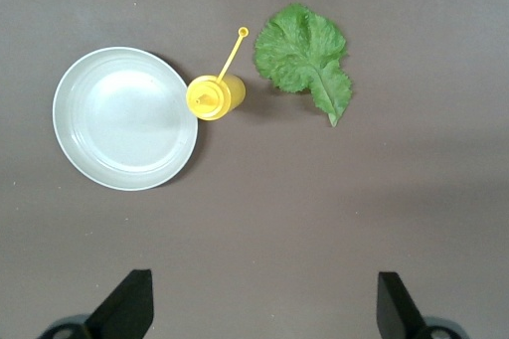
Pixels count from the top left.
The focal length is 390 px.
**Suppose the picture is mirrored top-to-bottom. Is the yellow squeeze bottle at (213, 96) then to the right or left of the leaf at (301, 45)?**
left

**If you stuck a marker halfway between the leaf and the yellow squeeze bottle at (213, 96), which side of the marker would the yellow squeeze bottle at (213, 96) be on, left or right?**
left

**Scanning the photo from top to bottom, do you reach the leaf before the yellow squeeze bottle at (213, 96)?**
yes

